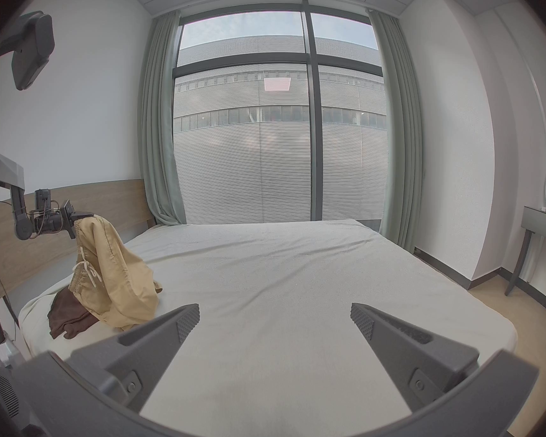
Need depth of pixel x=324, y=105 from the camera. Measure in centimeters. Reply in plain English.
130.2 cm.
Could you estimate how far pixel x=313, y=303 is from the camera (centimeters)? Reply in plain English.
48.0 cm.
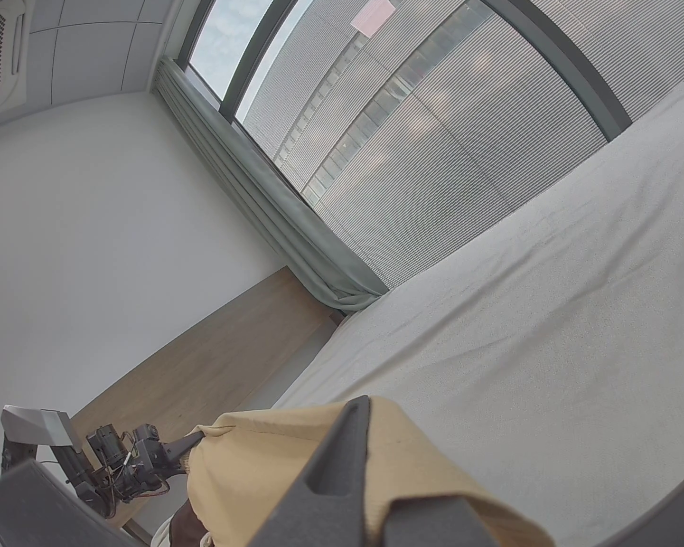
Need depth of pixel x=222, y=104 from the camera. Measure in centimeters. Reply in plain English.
142.0 cm.
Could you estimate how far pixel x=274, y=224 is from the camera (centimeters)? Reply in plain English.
135.4 cm.
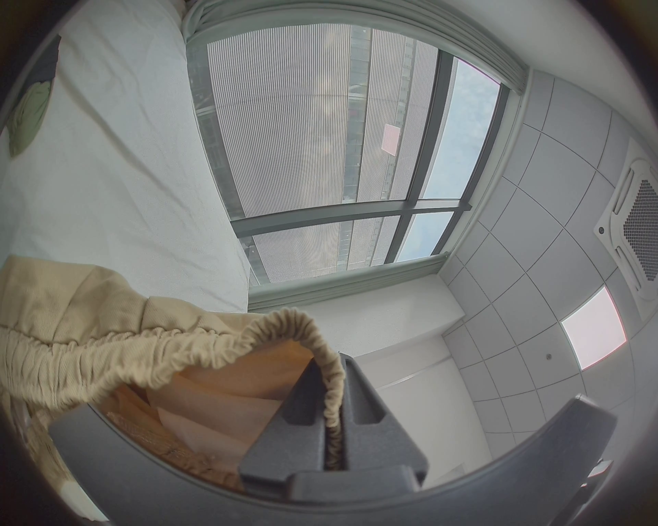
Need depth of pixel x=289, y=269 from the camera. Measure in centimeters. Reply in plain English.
181.3 cm.
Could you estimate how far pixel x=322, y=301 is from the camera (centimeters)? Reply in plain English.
218.5 cm.
